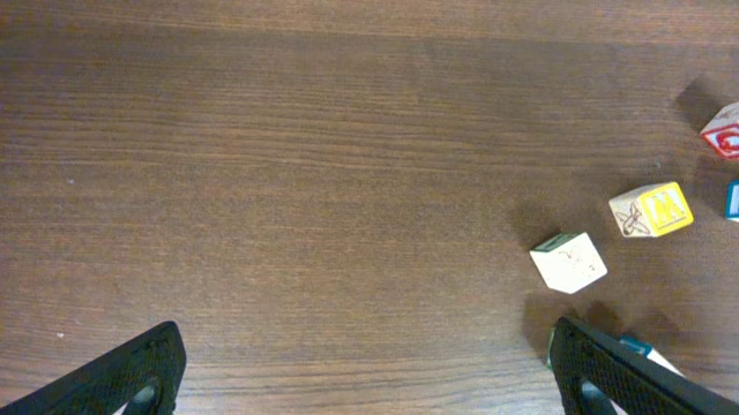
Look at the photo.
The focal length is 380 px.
Q: my fingertips and the red-edged block at pixel (719, 133), less than 0.1 meters apart? (Y/N)
A: N
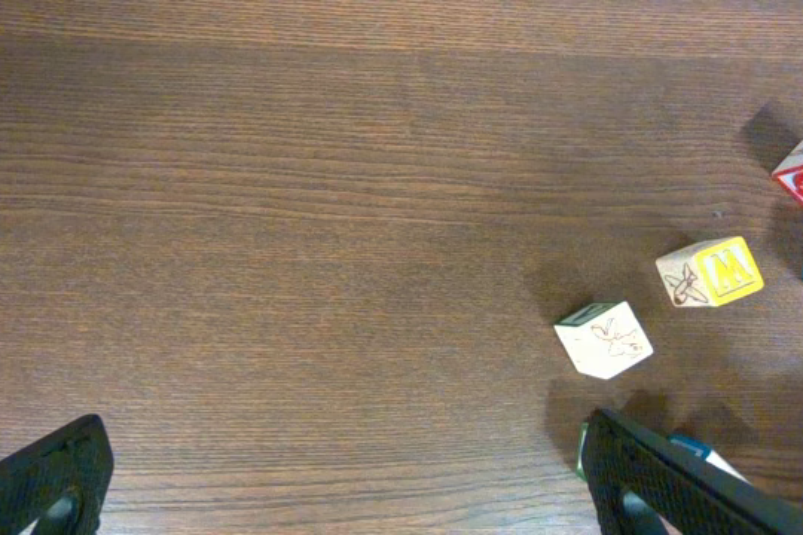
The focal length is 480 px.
Q: my fingertips and the red-edged block at pixel (800, 171), less than 0.2 meters apart? (Y/N)
A: N
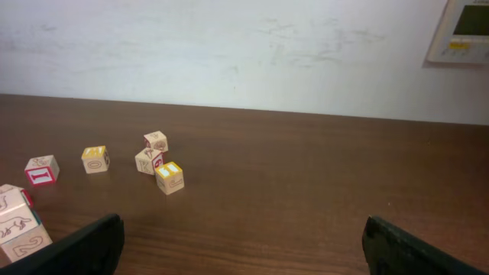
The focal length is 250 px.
Q: my fingertips and the red-edged block at pixel (41, 170), less than 0.2 meters apart? (Y/N)
A: N
